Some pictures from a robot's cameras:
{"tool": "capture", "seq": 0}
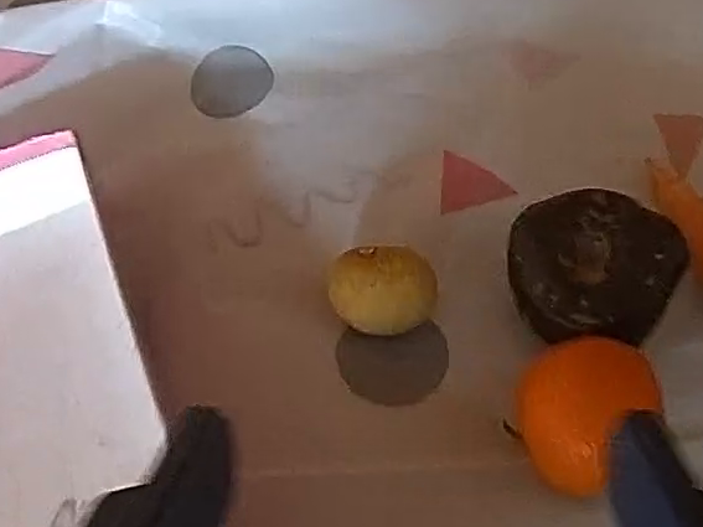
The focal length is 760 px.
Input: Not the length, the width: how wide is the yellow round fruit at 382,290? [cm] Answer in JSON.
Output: {"answer_cm": 3.0}
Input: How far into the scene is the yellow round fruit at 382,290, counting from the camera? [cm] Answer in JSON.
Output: {"answer_cm": 19.8}
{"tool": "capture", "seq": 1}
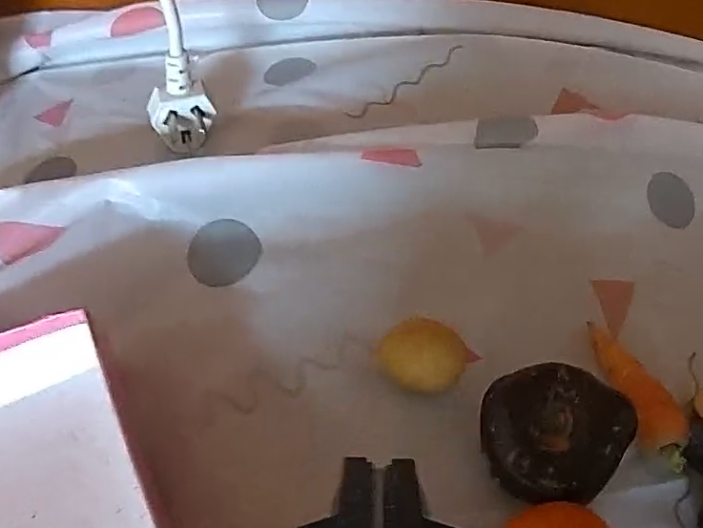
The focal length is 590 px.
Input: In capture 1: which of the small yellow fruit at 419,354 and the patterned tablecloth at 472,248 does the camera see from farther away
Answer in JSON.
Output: {"answer": "patterned tablecloth"}
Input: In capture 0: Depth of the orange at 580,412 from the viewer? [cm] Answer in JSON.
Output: {"answer_cm": 16.6}
